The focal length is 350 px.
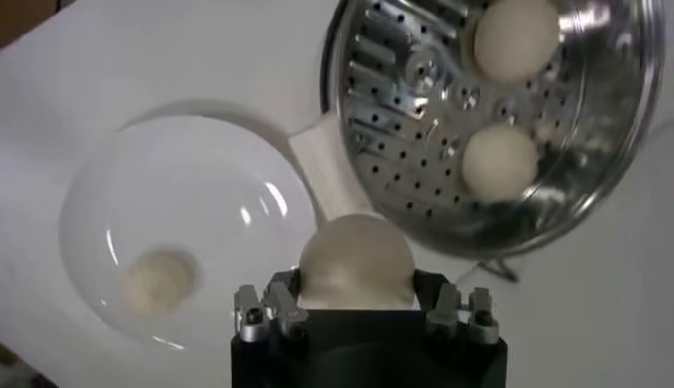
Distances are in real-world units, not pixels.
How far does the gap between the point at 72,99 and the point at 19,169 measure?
0.339ft

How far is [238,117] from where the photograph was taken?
0.447 m

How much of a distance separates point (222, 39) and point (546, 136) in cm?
39.0

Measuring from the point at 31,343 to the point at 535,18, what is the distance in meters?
0.682

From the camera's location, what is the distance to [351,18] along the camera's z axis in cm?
29.4

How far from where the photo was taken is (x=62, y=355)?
0.461 m

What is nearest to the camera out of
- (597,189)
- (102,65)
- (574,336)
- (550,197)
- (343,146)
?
(343,146)

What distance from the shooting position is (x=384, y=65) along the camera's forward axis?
0.327 m

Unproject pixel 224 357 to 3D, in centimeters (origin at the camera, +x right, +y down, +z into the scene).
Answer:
(-17.0, 23.3, 50.8)

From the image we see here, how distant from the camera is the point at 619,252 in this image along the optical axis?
61.0cm

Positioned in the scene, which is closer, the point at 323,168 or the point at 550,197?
the point at 323,168

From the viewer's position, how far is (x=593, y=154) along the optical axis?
333mm

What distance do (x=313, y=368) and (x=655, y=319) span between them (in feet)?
2.753

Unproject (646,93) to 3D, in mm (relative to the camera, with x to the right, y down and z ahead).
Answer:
(276, -95, 314)

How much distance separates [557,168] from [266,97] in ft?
1.150

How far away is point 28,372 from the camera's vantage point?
456 mm

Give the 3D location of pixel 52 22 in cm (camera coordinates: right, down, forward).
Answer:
(-31.9, -19.4, 38.4)

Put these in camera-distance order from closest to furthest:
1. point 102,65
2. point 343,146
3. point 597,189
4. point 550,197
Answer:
point 343,146 → point 597,189 → point 550,197 → point 102,65

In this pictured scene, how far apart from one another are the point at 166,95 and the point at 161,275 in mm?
225

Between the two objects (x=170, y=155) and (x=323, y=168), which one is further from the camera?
(x=170, y=155)

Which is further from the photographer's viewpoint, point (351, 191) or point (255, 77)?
point (255, 77)

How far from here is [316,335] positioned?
0.499 feet

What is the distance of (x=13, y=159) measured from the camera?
0.404m
